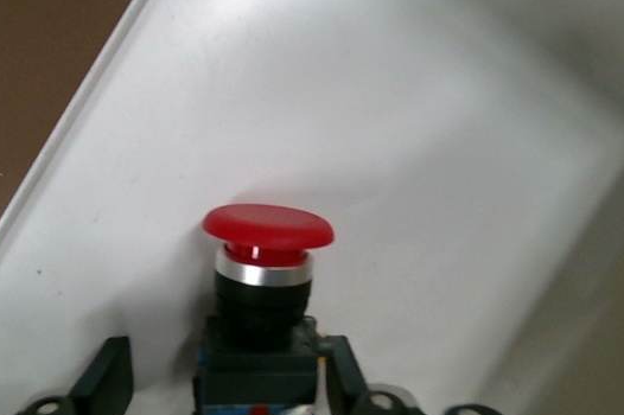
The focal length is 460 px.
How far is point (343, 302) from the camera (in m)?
0.17
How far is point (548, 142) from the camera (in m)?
0.17
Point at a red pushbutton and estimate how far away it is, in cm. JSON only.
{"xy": [263, 234], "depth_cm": 13.0}
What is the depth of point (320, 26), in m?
0.15
